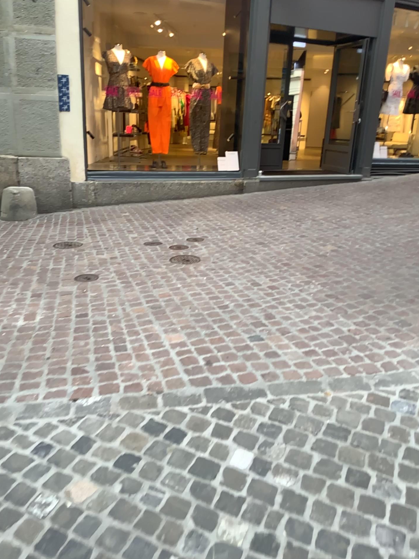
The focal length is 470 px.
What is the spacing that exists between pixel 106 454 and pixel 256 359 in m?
1.00

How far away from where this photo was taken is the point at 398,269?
3.94m

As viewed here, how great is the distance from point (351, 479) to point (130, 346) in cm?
141

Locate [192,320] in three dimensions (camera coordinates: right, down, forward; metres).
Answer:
(-0.11, 0.26, 3.05)

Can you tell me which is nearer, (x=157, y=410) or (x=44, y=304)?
(x=157, y=410)

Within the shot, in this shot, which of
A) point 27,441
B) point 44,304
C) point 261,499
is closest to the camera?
point 261,499

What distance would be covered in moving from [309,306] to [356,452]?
145cm

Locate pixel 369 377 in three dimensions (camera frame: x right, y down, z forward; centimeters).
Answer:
(81, 50, 238)

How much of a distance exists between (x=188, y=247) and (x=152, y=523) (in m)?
3.34

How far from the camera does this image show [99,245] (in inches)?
192

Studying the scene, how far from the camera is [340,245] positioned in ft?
15.3

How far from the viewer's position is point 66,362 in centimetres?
253

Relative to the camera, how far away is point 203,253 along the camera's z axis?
14.7ft

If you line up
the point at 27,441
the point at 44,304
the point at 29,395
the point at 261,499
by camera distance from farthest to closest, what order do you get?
the point at 44,304 > the point at 29,395 > the point at 27,441 > the point at 261,499

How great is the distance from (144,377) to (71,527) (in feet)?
2.95

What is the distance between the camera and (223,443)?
192cm

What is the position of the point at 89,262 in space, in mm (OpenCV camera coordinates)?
(-1106, -154, 4288)

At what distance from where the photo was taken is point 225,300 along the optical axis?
3.36 m

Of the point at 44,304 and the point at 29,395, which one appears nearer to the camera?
the point at 29,395

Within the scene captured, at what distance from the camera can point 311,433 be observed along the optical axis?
1.99 m

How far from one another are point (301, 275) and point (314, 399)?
1.75 metres

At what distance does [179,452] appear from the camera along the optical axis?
73.7 inches

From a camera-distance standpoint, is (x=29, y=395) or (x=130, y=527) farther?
(x=29, y=395)
